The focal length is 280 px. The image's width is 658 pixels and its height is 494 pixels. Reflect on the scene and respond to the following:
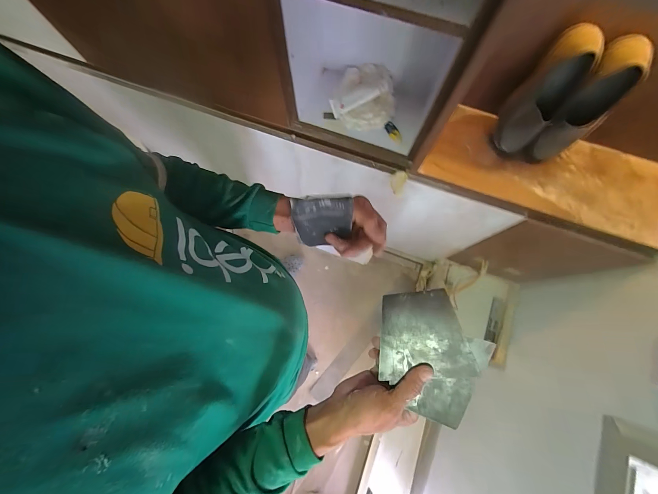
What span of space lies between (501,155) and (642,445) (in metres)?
0.76

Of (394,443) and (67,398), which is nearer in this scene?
(67,398)

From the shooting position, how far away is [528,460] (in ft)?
3.47

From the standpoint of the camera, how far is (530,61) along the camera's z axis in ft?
2.18

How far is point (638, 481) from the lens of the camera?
2.045 ft

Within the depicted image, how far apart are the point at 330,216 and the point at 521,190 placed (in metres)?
0.67

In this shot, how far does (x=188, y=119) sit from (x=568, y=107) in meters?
1.02

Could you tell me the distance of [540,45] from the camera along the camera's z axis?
62.2 cm

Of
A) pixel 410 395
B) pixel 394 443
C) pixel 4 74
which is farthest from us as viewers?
pixel 394 443

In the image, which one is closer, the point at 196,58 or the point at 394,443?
the point at 196,58

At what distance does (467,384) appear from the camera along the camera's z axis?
0.30m

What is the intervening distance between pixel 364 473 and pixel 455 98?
1.45 m

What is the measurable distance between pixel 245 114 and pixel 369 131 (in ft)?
1.21

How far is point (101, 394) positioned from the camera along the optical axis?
0.17m

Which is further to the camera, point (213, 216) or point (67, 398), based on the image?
point (213, 216)

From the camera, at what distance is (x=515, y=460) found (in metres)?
1.09

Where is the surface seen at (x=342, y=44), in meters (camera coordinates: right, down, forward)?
(0.036, -0.535, 0.737)

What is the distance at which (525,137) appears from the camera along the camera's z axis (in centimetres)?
70.2

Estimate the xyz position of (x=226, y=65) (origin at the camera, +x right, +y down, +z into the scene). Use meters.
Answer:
(-0.244, -0.433, 0.664)

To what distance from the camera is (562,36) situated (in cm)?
56.6

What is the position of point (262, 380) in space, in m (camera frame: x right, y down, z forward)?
(-0.087, 0.174, 0.363)

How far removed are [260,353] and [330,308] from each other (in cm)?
108.9

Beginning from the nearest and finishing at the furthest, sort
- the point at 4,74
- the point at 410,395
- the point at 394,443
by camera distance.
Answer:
the point at 4,74
the point at 410,395
the point at 394,443
